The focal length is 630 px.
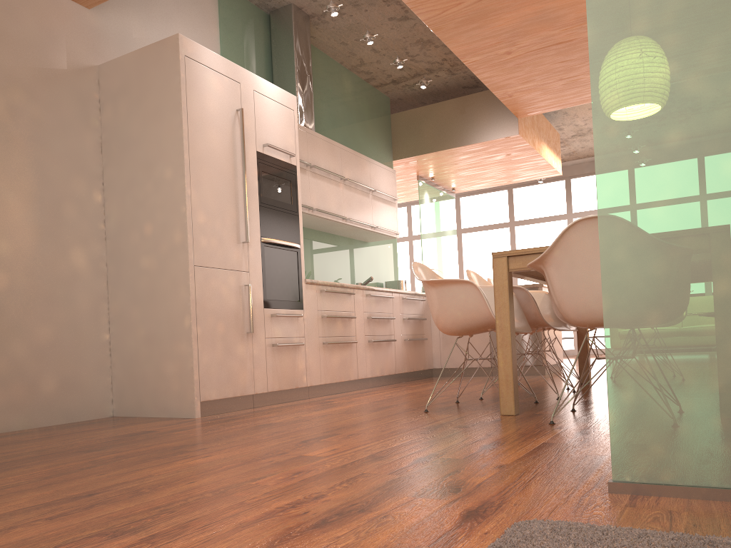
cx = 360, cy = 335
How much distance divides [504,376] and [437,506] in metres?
1.74

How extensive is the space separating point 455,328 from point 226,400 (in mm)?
1514

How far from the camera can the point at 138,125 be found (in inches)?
154

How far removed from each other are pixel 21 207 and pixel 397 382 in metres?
3.54

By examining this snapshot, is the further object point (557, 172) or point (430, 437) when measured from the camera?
point (557, 172)

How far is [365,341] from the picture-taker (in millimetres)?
5477

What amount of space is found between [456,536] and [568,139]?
9640 millimetres

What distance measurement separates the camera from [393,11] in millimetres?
5721

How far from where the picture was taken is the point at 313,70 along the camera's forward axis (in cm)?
627

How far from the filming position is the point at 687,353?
1.43m

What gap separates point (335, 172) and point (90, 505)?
4.62m

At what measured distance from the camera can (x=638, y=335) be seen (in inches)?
58.3

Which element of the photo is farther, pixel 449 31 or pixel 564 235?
pixel 449 31

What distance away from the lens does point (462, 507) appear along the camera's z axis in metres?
1.44

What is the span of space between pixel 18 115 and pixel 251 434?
2.35 meters

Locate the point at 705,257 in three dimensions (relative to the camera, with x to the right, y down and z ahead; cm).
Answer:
(77, -17, 141)

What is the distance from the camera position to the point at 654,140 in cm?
146

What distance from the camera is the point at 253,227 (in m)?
4.23

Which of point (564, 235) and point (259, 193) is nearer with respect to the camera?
point (564, 235)

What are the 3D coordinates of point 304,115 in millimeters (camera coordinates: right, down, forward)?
(-498, -1947, 5575)

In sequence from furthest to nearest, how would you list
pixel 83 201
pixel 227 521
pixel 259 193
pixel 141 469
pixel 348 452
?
pixel 259 193
pixel 83 201
pixel 348 452
pixel 141 469
pixel 227 521

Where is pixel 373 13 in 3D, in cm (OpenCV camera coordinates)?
(12, -294, 574)

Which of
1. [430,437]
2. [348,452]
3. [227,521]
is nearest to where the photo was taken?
[227,521]
